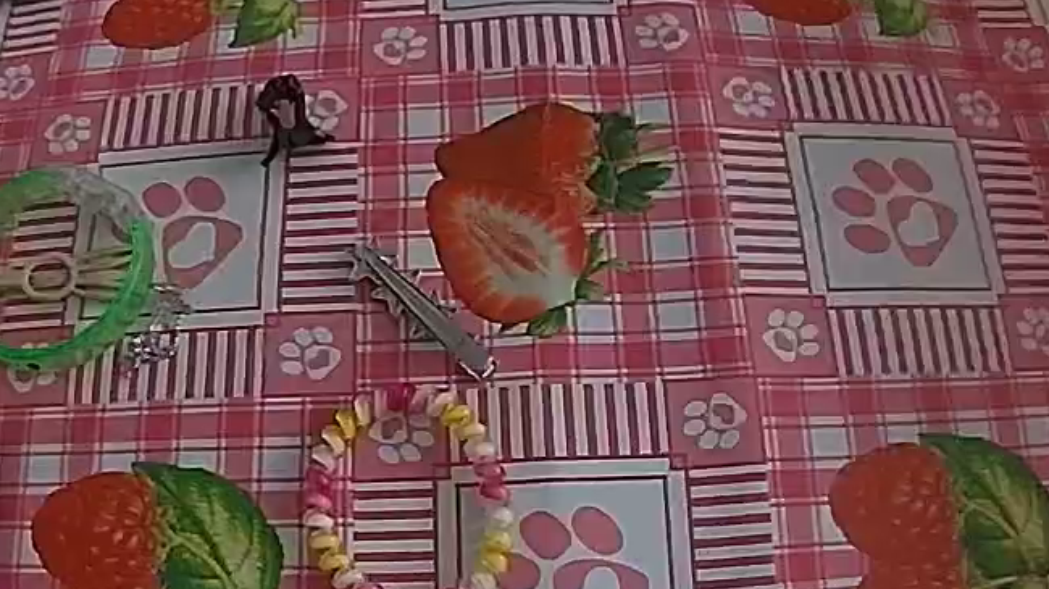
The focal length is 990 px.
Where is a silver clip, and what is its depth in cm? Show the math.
Position in the image: (410, 302)
Opposite edges: (352, 253), (495, 374)
Size in the image = √((495 - 352)² + (374 - 253)²) = 187 px
Actual size ≈ 6.2 cm
Distance = focal length × actual size / size in the image = 990 × 6.2 / 187 = 32.8 cm
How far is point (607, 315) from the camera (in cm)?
31.8
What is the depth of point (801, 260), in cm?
32.2
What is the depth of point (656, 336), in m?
0.316
